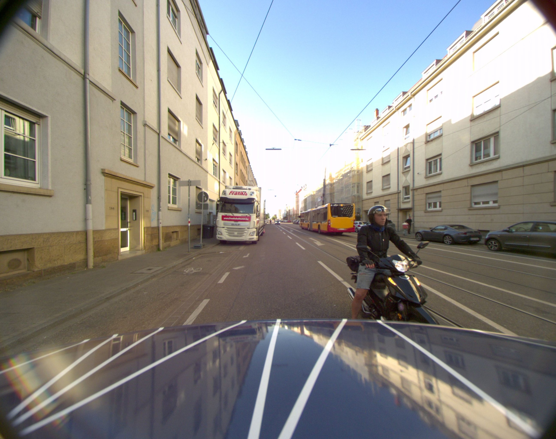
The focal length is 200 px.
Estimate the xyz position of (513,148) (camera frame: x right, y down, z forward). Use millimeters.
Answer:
(14249, -4453, 11870)

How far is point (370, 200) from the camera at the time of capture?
28.8 m

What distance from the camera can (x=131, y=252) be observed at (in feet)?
25.6

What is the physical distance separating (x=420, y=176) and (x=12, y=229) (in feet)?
82.3

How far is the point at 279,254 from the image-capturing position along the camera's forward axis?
9157 millimetres

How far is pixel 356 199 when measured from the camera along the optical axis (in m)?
31.7

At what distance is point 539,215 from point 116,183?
66.4ft

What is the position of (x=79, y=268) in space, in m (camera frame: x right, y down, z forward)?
(-5.48, 1.28, 5.36)

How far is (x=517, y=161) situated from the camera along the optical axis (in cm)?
1169

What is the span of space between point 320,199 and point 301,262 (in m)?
44.3

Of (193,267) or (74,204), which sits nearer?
(74,204)

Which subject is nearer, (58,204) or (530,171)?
(58,204)

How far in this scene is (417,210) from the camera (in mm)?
19625

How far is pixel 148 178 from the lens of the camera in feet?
27.7

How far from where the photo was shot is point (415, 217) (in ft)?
65.2

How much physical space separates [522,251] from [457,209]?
8.05 metres

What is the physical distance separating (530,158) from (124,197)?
20.5 m

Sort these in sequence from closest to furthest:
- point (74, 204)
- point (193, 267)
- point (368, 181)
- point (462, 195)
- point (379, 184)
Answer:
point (74, 204) → point (193, 267) → point (462, 195) → point (379, 184) → point (368, 181)

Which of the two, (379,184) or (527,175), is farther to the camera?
(379,184)

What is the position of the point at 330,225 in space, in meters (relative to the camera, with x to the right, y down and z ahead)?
(4.49, 0.31, 16.97)

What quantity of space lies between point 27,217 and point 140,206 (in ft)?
12.0

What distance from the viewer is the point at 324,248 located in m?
10.8

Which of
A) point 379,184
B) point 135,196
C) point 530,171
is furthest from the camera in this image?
point 379,184
